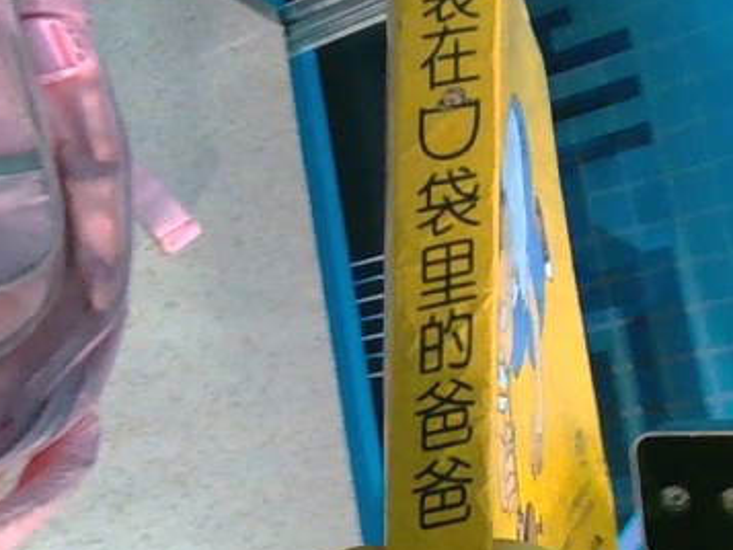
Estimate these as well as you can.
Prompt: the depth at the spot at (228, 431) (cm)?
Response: 56.9 centimeters

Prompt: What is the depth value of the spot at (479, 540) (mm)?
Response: 78 millimeters

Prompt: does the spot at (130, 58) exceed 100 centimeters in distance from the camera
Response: no

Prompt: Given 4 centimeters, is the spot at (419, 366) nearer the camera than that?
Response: no

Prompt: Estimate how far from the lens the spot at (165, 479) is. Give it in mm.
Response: 507 millimeters

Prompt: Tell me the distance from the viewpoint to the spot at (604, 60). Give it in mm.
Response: 685 millimeters

